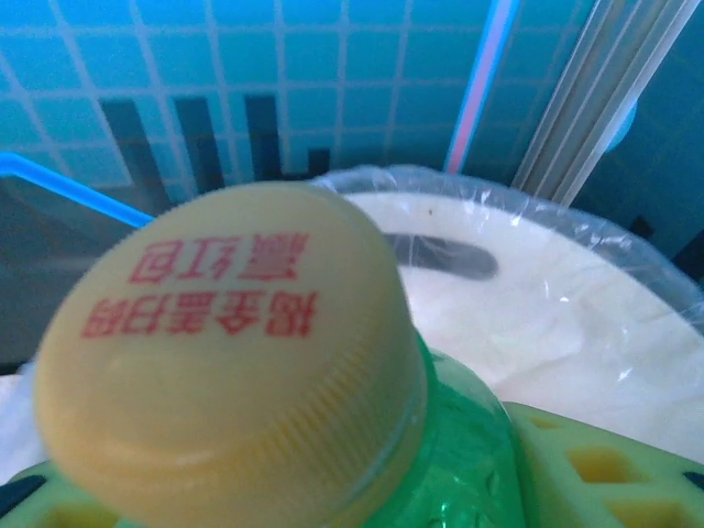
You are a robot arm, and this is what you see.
Query: Distance of the bag-lined bin @ (550, 319) from the lens in centimeters?
Result: 24.3 cm.
Query: What depth would a depth sensor at the camera report for the green bottle @ (232, 352) in centimeters?
Result: 5.0 cm.
Query: For this photo, is the surface at (672, 463) or the surface at (601, 173) closer to the camera?
Result: The surface at (672, 463).
Query: So how much further back is the surface at (81, 87) than the surface at (584, 443), then in centimeters?
Result: 17.8 cm.
Query: How far does the camera sit from the surface at (519, 292) in centimeters?
Result: 24.7 cm.
Query: dist the bag-lined bin @ (550, 319) to the green bottle @ (232, 352) in centimeters?
Result: 23.1 cm.
